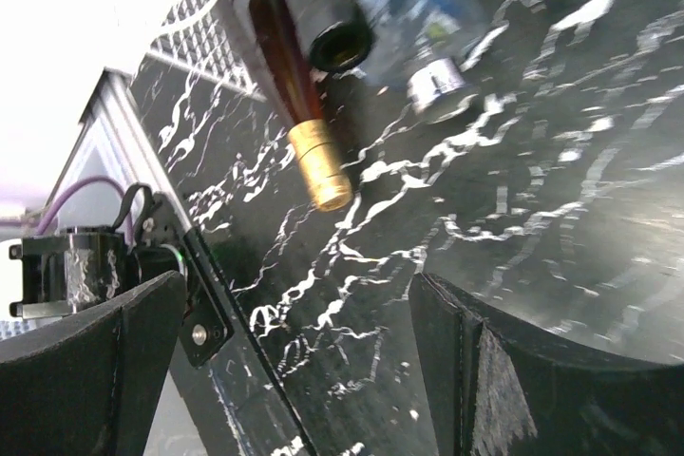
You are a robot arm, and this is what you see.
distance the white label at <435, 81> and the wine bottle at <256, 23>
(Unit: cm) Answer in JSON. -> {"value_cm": 16.2}
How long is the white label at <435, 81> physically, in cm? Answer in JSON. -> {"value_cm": 2.9}
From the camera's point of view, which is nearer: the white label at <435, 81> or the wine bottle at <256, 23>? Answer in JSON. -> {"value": "white label"}
